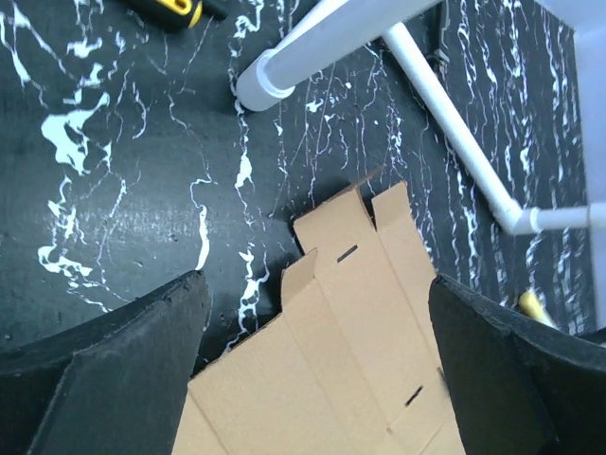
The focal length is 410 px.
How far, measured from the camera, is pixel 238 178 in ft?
1.098

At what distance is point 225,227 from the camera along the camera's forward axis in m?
0.325

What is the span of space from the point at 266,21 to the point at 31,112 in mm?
204

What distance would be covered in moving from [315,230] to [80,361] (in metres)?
0.304

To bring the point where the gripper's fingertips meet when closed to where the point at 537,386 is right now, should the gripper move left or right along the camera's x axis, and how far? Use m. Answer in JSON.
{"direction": "right", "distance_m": 0.038}

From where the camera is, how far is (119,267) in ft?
0.916

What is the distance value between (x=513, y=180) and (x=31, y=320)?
0.596 meters

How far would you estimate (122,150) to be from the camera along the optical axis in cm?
28.7

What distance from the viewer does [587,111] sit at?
0.781 meters

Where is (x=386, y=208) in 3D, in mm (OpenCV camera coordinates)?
(86, -20, 415)

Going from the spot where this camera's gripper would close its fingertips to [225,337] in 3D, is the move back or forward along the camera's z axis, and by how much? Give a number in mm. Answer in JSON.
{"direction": "forward", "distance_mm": 169}

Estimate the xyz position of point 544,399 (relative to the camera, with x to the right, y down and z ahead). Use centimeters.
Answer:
(4.3, 3.1, 7.0)

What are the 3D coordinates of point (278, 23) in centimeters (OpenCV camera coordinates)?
(-2.1, -18.5, 37.2)

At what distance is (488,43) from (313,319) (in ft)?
1.603

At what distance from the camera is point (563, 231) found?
26.52 inches

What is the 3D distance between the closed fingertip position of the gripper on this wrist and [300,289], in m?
0.208

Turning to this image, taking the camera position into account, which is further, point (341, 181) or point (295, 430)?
point (341, 181)

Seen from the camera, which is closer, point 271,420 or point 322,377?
point 271,420

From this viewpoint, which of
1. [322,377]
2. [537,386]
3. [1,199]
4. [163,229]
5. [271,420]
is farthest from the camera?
[322,377]

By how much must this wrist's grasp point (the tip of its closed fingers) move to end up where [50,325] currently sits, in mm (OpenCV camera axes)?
(-159, 41, 105)

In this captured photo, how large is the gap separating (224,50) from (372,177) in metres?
0.185

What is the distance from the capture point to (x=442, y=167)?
0.493 meters

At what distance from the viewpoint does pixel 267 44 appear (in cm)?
36.3

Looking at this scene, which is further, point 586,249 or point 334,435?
point 586,249

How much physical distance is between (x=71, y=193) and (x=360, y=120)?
27.1cm

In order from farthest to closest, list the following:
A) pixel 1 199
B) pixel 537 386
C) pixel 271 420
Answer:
pixel 271 420
pixel 1 199
pixel 537 386

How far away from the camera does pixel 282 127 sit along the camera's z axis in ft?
1.193
